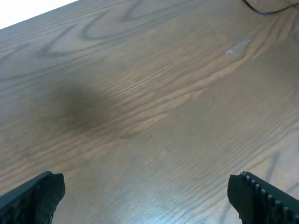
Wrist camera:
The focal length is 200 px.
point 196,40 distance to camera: 47.3 centimetres
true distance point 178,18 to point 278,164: 38.8 centimetres
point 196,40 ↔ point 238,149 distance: 26.0 centimetres
